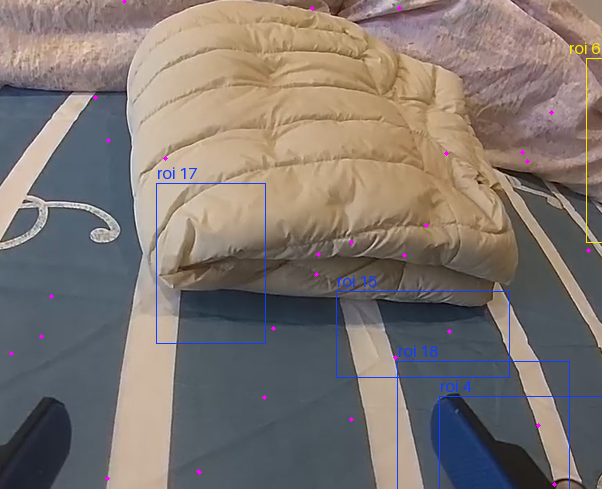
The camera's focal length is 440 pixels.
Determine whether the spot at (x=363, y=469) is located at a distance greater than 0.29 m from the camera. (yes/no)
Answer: No
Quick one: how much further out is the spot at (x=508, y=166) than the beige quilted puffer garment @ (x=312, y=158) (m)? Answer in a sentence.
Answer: Relative to the camera, the spot at (x=508, y=166) is deeper than the beige quilted puffer garment @ (x=312, y=158) by 0.315 m.
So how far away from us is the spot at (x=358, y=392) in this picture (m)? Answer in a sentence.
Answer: From the look of it, the spot at (x=358, y=392) is 0.237 m from the camera.
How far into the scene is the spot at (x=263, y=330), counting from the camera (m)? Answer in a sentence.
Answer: The camera is separated from the spot at (x=263, y=330) by 0.254 m.
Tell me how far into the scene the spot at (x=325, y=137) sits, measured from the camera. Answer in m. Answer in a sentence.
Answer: The spot at (x=325, y=137) appears at a camera distance of 0.267 m.
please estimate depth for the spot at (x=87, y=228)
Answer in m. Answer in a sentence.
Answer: The depth of the spot at (x=87, y=228) is 0.278 m.
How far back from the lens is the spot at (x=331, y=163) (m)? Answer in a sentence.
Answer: The spot at (x=331, y=163) appears at a camera distance of 0.248 m.
